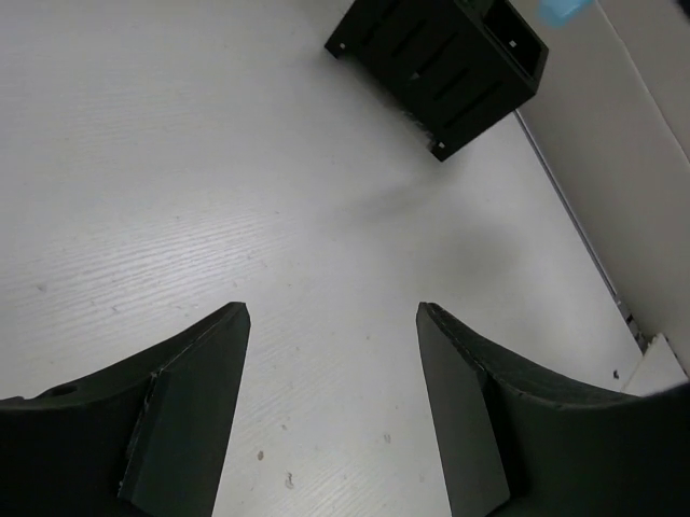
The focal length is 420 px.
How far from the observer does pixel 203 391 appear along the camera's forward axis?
0.105m

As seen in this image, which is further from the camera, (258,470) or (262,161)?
(262,161)

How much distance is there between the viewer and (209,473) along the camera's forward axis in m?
0.109

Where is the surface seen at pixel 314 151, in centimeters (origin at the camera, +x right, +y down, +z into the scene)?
(-3.2, -10.8, 40.1)

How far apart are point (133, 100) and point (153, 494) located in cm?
31.8

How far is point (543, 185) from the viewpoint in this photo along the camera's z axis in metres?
0.626

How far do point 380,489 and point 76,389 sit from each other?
300 mm

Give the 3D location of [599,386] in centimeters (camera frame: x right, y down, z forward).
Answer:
(32.0, 15.5, 53.1)

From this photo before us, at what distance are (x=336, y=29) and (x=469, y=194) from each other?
0.239 m

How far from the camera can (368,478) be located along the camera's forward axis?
0.321 m

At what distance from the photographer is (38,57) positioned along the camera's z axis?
29.0cm

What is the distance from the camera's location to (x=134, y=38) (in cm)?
33.6

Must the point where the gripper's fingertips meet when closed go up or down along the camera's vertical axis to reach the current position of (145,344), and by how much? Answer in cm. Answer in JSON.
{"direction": "down", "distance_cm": 3.5}

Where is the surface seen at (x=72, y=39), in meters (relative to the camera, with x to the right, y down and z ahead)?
(-0.203, -0.167, 0.308)

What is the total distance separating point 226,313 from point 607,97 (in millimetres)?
691

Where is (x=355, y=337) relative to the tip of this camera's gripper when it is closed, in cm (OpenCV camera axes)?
(1.2, 4.5, 20.7)

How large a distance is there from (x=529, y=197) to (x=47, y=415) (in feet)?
2.050

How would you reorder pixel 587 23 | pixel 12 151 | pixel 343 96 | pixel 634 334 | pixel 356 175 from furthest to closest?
pixel 634 334 → pixel 587 23 → pixel 343 96 → pixel 356 175 → pixel 12 151

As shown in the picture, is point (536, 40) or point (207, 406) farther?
point (536, 40)

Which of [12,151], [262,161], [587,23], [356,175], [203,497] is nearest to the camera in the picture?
[203,497]

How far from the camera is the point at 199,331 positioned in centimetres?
11.3

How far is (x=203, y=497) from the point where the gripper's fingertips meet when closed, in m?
0.069

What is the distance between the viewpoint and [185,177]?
0.321 meters

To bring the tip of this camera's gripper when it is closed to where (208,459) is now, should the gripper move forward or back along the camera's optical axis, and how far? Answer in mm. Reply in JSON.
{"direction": "back", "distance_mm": 40}

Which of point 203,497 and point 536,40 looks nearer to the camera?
point 203,497

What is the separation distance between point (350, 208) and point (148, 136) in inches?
7.14

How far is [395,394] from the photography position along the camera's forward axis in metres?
0.360
